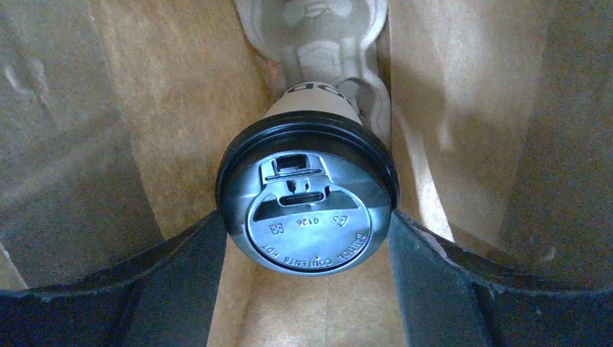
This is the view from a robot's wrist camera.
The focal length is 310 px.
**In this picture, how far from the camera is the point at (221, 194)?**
The camera is 5.3 inches from the point at (221, 194).

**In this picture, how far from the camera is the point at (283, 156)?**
The camera is 4.9 inches from the point at (283, 156).

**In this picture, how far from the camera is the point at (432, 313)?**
The camera is 3.4 inches from the point at (432, 313).

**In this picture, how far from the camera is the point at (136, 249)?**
The camera is 4.7 inches from the point at (136, 249).

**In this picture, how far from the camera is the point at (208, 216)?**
The camera is 4.9 inches from the point at (208, 216).

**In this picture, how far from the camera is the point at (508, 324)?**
The camera is 2.2 inches from the point at (508, 324).

